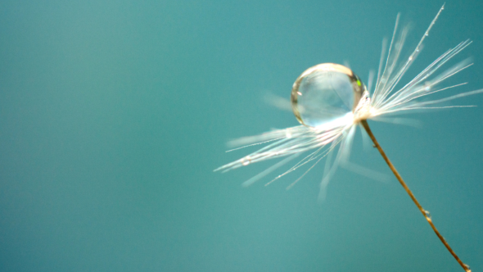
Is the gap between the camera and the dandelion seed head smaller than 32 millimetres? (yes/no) yes
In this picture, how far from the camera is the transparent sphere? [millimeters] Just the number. 19
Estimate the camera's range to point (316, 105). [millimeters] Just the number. 19
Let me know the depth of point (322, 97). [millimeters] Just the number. 19
